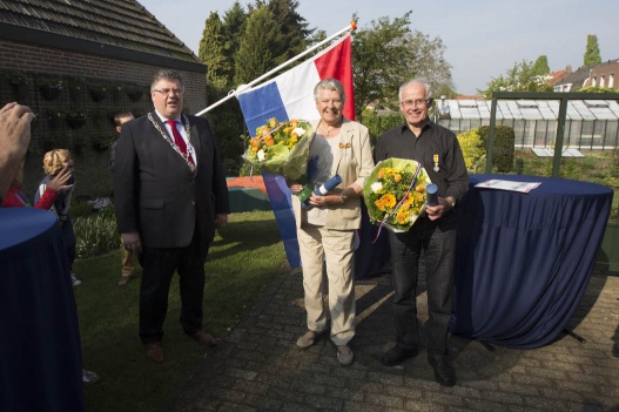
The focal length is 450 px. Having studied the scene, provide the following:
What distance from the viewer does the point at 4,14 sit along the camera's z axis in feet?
22.9

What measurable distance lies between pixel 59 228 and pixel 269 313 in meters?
2.63

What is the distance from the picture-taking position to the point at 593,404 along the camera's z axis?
3388mm

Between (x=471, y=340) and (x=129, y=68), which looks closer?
(x=471, y=340)

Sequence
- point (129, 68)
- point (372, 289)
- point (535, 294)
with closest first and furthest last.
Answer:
1. point (535, 294)
2. point (372, 289)
3. point (129, 68)

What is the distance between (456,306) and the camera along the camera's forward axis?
4.16 metres

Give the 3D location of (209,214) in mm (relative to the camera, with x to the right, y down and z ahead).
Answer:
(-862, 66, 3812)

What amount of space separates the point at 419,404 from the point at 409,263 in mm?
991

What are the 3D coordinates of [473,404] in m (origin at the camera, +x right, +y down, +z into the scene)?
(1.12, 1.37, 3.32)

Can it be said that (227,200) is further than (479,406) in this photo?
Yes

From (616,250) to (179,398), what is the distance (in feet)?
18.6

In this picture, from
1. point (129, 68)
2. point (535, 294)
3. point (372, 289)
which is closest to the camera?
point (535, 294)

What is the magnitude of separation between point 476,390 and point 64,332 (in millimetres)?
2842

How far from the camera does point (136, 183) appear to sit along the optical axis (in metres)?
3.52

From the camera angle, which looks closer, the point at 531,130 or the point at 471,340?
the point at 471,340

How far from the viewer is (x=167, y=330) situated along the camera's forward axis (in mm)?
4222

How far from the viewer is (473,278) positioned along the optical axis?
405 cm

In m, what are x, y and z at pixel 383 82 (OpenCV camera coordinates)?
(3.37, -5.75, 21.05)

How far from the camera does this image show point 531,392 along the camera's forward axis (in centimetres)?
350

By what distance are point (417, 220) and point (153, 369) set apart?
2404mm

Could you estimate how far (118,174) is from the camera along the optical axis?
11.2ft

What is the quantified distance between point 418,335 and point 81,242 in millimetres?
4851

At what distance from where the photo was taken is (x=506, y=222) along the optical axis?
3.90 meters
